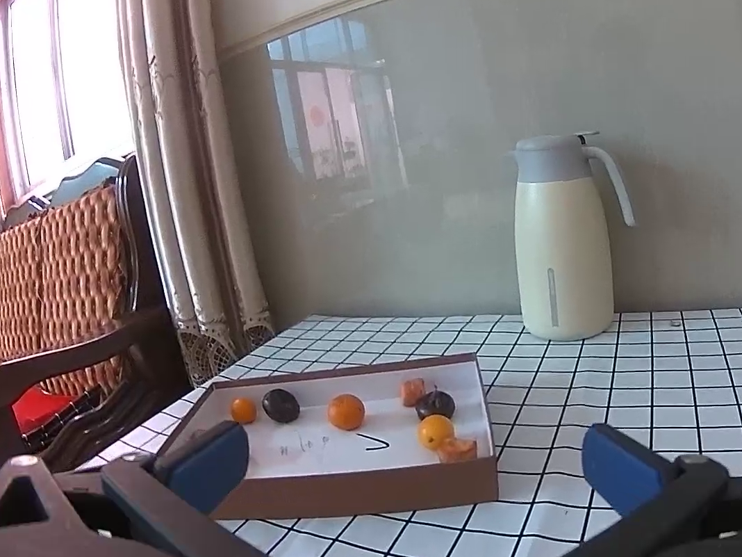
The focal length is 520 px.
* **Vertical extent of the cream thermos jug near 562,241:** 25.8 cm
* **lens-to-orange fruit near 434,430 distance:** 48.1 cm
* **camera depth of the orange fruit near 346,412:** 54.6 cm
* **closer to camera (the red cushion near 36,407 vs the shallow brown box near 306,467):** the shallow brown box
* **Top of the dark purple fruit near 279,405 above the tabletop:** 4.0 cm
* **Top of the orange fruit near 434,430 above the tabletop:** 3.5 cm
